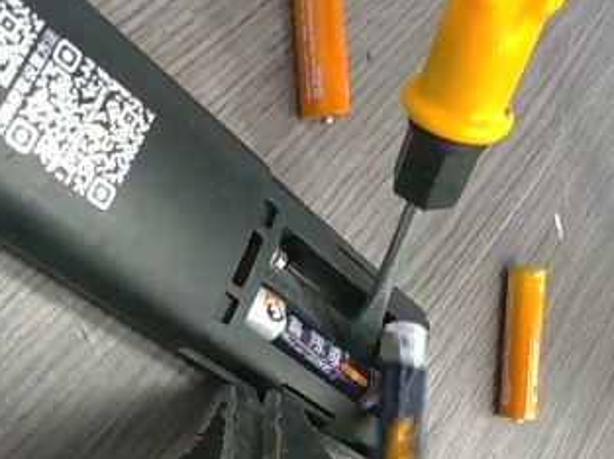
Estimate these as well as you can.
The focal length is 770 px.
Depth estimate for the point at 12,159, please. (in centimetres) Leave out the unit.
10.8
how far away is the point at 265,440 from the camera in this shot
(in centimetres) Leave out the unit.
10.9
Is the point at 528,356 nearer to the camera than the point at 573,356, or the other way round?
point at 528,356
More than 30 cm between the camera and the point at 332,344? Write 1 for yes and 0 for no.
0
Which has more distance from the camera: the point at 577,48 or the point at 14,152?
point at 577,48
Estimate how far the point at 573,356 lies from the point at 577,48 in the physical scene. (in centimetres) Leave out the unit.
10.0
